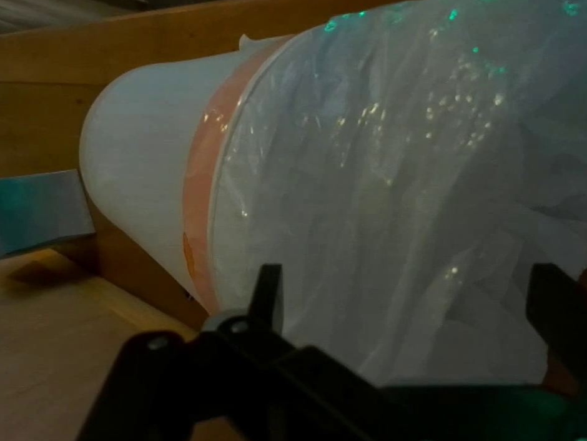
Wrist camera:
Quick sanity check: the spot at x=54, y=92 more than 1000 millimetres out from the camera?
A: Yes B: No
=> B
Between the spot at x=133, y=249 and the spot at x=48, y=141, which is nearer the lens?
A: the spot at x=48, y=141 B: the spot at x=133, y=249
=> B
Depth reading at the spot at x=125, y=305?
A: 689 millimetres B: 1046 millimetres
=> A
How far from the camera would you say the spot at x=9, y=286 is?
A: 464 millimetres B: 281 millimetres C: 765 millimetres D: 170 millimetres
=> C
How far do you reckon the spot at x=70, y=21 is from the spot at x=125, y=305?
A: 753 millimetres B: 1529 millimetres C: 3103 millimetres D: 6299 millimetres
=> B
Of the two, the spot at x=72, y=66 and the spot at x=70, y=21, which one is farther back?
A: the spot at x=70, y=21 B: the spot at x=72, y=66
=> A
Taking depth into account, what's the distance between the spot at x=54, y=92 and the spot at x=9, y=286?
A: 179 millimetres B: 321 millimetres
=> B
